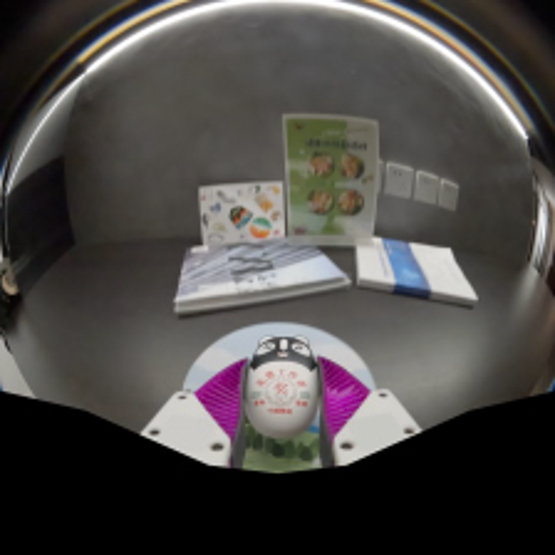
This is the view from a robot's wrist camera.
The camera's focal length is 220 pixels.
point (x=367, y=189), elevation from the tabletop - 0.161 meters.
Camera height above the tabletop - 0.224 meters.
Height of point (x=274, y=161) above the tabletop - 0.209 meters.
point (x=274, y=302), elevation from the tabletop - 0.000 meters.
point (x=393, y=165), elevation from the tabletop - 0.231 meters.
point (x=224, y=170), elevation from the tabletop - 0.191 meters.
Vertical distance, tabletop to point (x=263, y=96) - 0.393 meters.
